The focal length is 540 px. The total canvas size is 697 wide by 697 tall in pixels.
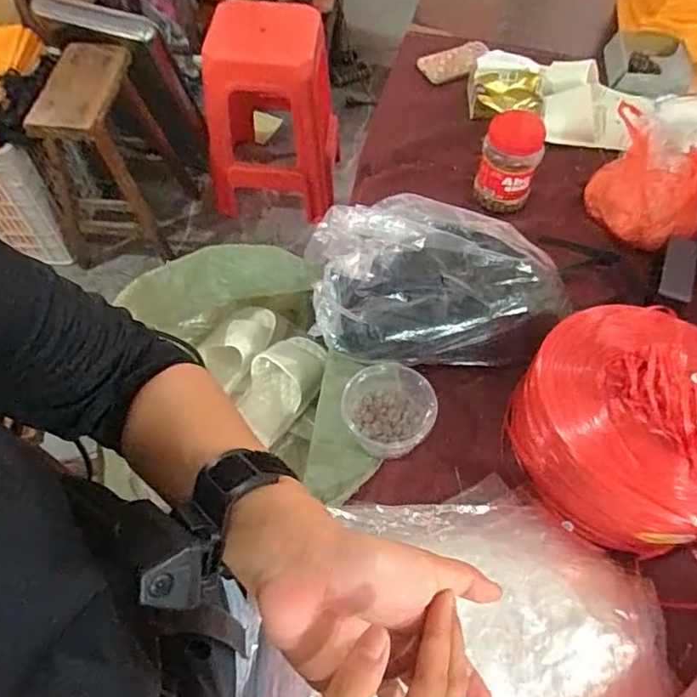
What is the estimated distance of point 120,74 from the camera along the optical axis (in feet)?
4.502

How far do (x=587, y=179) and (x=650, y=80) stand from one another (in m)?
0.302

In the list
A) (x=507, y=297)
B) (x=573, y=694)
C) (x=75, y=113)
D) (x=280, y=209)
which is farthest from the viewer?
(x=280, y=209)

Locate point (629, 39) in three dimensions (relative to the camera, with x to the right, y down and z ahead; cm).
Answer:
(58.3, -62.9, 115.4)

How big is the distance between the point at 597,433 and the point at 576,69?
2.460 ft

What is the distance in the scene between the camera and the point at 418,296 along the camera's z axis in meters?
0.702

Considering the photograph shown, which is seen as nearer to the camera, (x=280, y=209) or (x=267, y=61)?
(x=267, y=61)

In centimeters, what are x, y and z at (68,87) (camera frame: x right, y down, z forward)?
(-62.4, -57.5, 129.6)

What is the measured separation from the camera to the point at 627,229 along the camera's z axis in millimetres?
851

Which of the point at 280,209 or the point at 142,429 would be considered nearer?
the point at 142,429

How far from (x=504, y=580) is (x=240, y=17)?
148.0cm

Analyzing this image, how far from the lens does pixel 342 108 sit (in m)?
2.068

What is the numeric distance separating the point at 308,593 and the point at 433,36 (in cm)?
119.1

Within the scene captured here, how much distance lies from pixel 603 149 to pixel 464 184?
0.275 m

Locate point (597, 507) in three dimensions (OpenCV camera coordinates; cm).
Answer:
(27.8, 18.0, 57.3)

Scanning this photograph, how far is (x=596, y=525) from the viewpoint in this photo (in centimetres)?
59.2

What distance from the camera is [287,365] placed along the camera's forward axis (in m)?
0.803

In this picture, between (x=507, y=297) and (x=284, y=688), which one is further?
(x=507, y=297)

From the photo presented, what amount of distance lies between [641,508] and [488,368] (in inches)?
11.01

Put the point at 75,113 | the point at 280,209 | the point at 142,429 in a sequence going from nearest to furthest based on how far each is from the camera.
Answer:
1. the point at 142,429
2. the point at 75,113
3. the point at 280,209

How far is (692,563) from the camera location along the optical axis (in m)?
0.587

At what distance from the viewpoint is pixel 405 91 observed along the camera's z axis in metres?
1.151

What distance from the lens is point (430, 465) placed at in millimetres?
689
